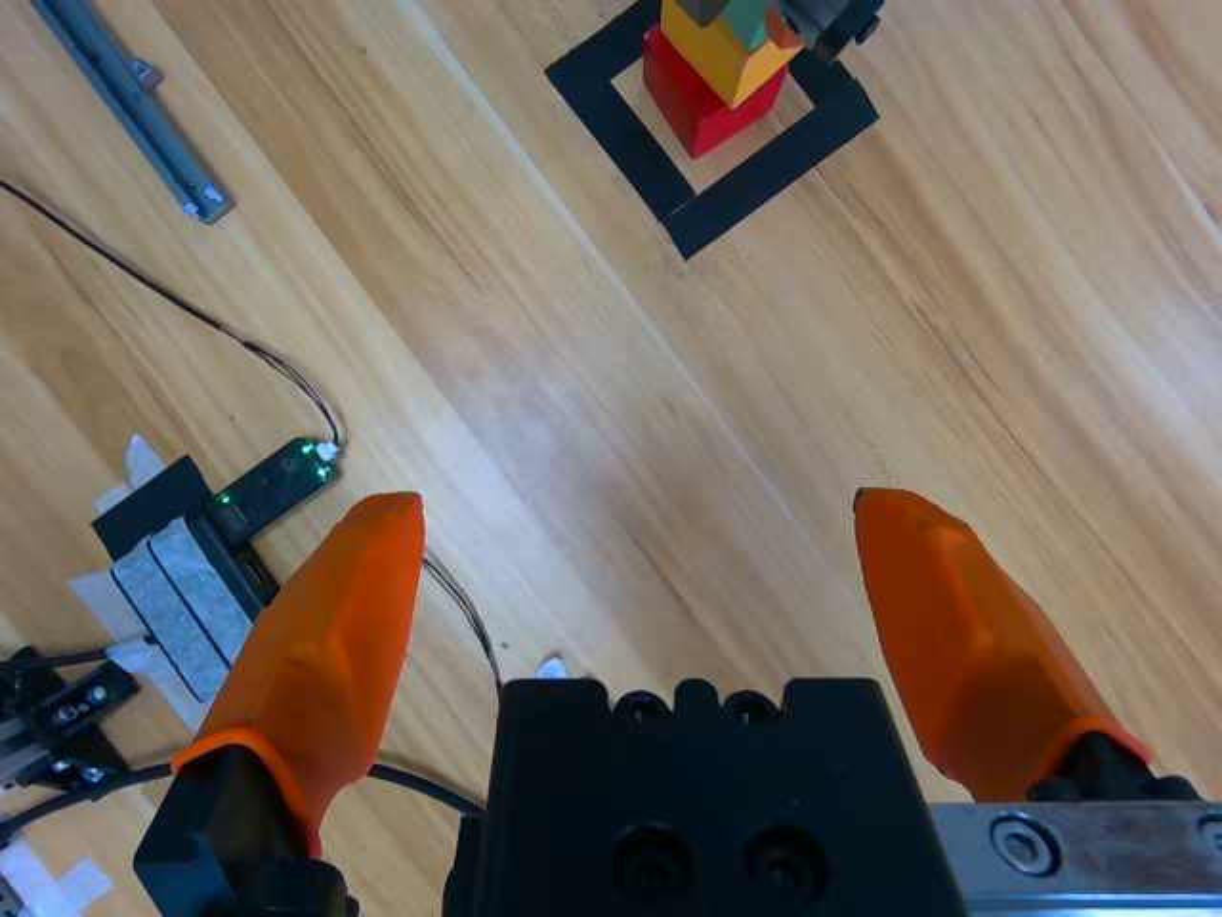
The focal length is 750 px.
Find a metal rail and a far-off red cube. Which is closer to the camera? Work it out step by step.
Metal rail: at (134, 106), depth ≈ 31.0 cm
Far-off red cube: at (697, 106), depth ≈ 28.0 cm
Comparison: 28.0 < 31.0
Answer: far-off red cube
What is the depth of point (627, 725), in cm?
7.7
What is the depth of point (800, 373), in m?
0.325
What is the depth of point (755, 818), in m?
0.069
